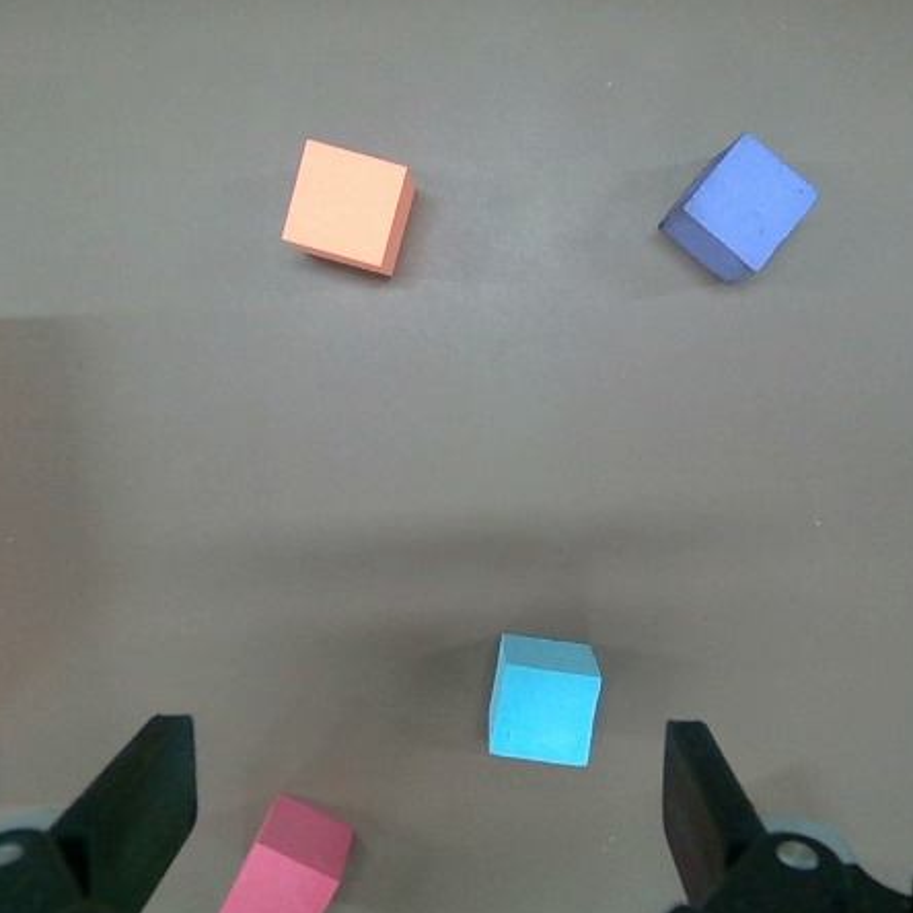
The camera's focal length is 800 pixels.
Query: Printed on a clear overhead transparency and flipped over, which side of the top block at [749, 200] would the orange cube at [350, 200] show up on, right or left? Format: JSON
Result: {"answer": "right"}
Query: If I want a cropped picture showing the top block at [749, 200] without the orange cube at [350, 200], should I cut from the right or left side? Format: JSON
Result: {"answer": "left"}
